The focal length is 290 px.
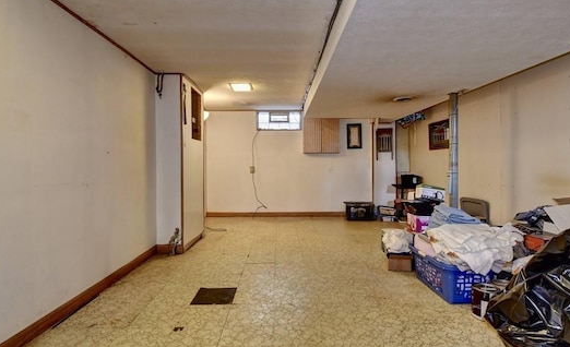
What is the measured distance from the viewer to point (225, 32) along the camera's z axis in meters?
2.57

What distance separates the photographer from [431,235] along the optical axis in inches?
99.7

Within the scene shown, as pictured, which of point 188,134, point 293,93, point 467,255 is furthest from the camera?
point 293,93

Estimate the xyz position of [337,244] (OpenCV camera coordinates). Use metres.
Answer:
(0.74, 1.01, 4.07)

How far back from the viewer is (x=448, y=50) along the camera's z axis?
237cm

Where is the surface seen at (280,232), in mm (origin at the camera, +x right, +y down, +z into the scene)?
(-80, 1005, 4880)

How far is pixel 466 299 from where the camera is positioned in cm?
225

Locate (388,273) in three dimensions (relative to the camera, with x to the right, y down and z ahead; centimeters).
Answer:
(104, 101, 292)

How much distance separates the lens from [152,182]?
3.62 meters

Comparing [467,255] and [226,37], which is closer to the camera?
[467,255]

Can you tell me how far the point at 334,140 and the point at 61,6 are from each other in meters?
4.91

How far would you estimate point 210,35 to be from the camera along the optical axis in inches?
104

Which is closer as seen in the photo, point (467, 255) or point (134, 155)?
point (467, 255)

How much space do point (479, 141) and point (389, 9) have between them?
2.92m

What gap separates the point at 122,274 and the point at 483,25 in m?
3.64

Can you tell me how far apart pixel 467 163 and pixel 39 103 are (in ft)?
15.4

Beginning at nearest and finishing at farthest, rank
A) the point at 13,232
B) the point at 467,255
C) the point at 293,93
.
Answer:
1. the point at 13,232
2. the point at 467,255
3. the point at 293,93

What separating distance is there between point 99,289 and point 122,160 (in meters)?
1.22

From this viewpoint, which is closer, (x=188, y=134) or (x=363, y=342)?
(x=363, y=342)

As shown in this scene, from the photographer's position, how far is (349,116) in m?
5.21

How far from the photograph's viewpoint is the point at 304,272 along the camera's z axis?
9.82ft

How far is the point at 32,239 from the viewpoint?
1.87 meters

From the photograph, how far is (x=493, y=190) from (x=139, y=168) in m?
4.22
